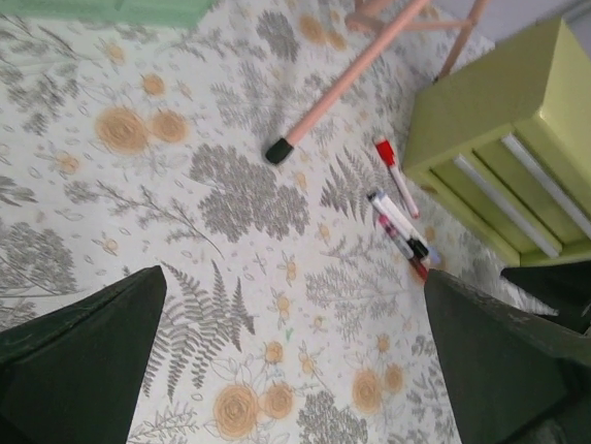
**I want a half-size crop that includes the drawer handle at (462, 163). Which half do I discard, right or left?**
left

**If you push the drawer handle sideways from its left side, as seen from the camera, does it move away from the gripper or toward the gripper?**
away from the gripper

